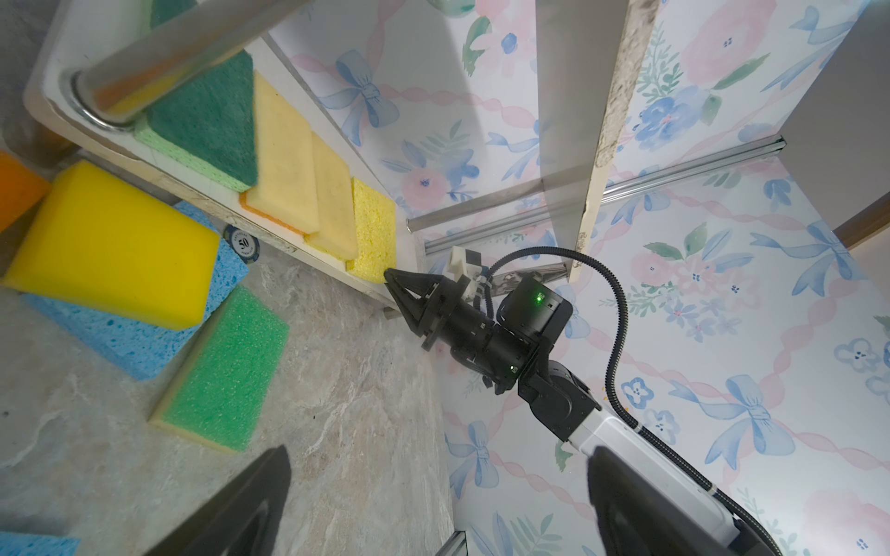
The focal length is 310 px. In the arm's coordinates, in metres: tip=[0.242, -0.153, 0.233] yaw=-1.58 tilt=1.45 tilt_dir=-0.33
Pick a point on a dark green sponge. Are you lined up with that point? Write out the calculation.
Dark green sponge: at (211, 404)
Spot straight below the gripper: (2, 524)
Gap right in the picture ≈ 0.057 m
Gap up in the picture ≈ 0.077 m
Picture right, in the arm's axes = (cos(yaw), sin(yaw)) = (cos(-1.58), sin(-1.58)) = (-0.009, -1.000)
Picture up, in the arm's axes = (-sin(yaw), cos(yaw)) = (1.000, -0.009)
Move = gap right × picture right + gap up × picture up = 0.057 × (-0.009, -1.000) + 0.077 × (1.000, -0.009) = (0.076, -0.058) m
Target = tip + move = (0.242, -0.153) + (0.076, -0.058) = (0.318, -0.211) m
Distance to move = √(0.076² + (-0.058)²) = 0.096 m
Lined up (within 0.02 m)? 0.096 ≥ 0.02, so no
